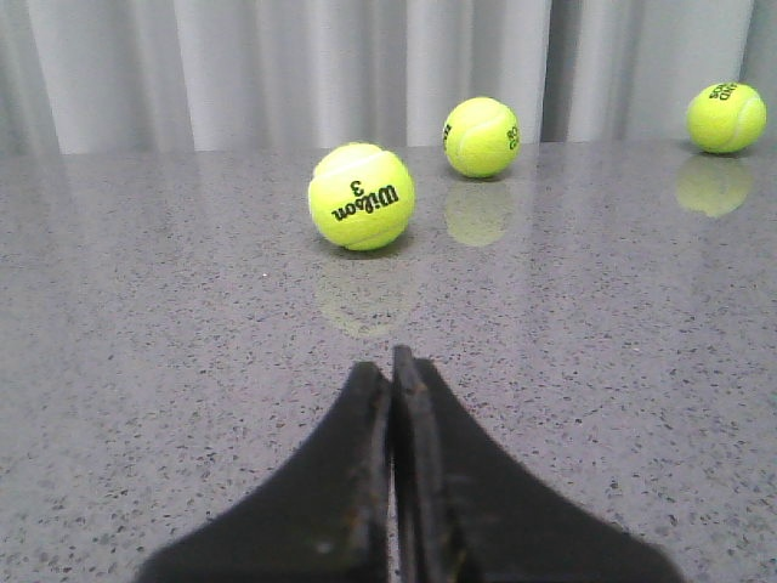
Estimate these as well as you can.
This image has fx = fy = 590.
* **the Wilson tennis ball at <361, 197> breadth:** 7 centimetres
